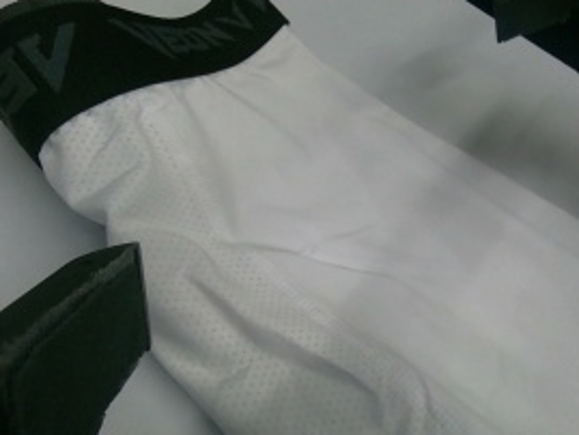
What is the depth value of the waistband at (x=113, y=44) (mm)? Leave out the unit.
168

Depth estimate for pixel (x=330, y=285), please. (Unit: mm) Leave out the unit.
178

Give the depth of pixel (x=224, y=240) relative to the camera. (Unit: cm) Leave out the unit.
17.6

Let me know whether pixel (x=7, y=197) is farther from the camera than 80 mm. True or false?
True.

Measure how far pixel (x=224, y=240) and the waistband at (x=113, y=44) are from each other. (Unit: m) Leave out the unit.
0.078

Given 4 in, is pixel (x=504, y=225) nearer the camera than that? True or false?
False.

